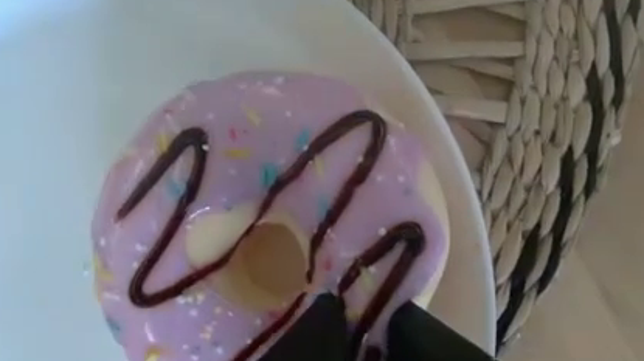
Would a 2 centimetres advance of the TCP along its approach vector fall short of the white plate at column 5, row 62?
Yes.
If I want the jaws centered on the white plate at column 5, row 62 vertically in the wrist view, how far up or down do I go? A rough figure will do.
5 centimetres up.
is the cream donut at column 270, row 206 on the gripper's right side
No.
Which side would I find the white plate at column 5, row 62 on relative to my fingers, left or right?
Left.
